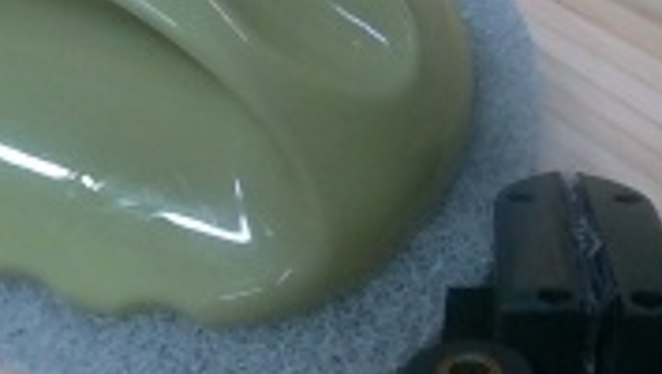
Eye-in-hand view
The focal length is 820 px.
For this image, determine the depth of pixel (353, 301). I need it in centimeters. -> 9.4 centimeters
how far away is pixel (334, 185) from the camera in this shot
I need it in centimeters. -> 9.1 centimeters
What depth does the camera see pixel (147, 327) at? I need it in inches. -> 3.8 inches
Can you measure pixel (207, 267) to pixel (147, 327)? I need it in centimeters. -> 1.0 centimeters
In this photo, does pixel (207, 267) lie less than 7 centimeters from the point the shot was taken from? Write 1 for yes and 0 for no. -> 0
